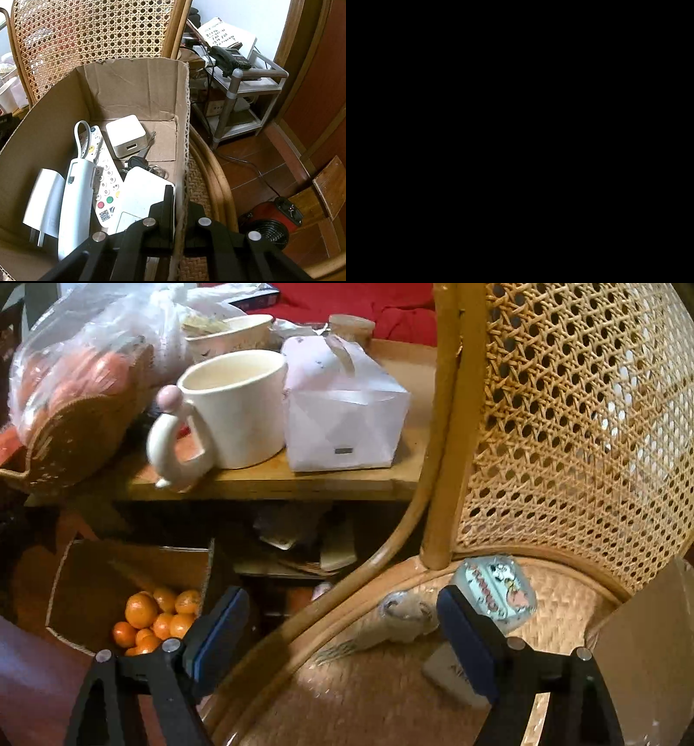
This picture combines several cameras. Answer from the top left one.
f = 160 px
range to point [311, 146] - 657 millimetres
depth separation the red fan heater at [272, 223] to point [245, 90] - 137 millimetres
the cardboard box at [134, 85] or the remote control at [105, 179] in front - the remote control
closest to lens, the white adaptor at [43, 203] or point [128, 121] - the white adaptor at [43, 203]
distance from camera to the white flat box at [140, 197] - 137 millimetres
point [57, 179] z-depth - 128 millimetres
